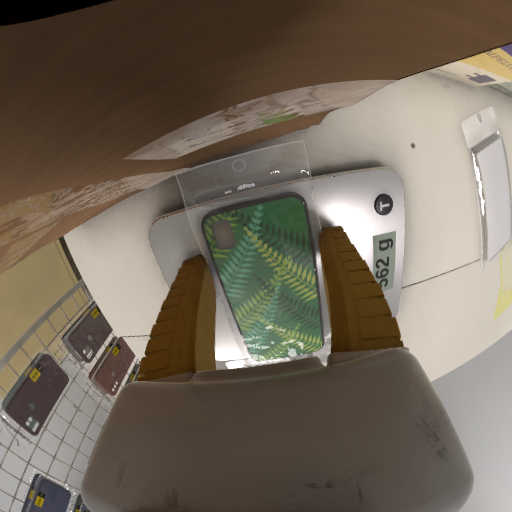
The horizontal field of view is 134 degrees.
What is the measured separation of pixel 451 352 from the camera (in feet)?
0.875

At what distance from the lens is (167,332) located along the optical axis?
0.086 meters

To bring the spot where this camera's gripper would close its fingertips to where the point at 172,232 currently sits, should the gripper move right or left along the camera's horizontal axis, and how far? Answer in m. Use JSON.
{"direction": "left", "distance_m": 0.073}

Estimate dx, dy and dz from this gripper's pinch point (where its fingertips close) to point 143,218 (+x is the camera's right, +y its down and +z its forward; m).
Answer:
(-0.109, -0.036, 0.011)

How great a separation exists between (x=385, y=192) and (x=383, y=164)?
1.18 inches

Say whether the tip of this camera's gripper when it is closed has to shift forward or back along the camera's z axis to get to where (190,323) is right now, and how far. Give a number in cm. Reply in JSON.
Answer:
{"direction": "back", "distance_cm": 7.5}

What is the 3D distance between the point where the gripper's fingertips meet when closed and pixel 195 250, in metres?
0.056

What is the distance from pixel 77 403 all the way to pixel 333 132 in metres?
2.681

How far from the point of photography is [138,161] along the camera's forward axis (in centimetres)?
6.0

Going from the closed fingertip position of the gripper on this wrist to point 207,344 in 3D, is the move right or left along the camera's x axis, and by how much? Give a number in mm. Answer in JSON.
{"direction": "left", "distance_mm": 30}

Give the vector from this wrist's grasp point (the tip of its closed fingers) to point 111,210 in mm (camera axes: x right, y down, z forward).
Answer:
(-145, -46, 8)

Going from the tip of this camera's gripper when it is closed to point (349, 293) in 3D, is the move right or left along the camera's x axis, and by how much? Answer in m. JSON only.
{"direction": "right", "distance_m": 0.031}

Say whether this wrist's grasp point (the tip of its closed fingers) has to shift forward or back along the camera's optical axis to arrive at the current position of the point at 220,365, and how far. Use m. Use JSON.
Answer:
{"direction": "forward", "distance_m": 0.089}

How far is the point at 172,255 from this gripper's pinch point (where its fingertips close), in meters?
0.077

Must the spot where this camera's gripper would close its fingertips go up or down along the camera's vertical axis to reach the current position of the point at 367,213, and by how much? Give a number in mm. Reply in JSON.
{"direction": "up", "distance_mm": 36}

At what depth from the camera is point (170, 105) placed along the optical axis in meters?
0.031

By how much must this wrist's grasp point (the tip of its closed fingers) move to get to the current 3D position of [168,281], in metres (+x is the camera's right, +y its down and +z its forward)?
(-0.085, 0.021, 0.017)

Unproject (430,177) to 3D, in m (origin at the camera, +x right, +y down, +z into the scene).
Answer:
(0.169, -0.076, 0.155)

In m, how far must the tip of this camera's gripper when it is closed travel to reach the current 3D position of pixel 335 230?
0.058
